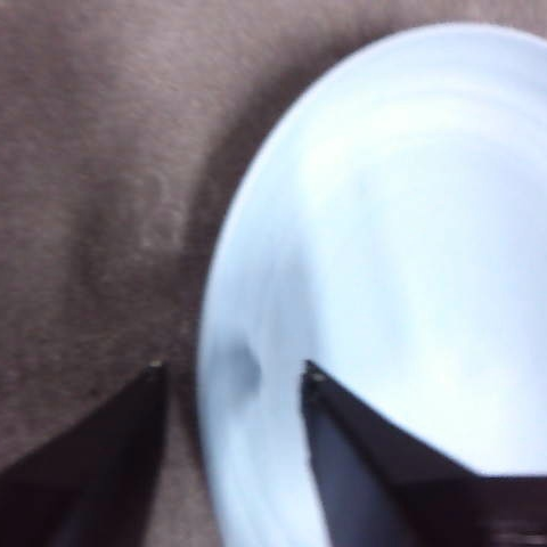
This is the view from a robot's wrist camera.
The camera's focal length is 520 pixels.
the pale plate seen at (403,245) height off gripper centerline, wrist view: up: 20 mm
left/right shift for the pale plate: right: 57 mm
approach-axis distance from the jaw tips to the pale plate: 52 mm
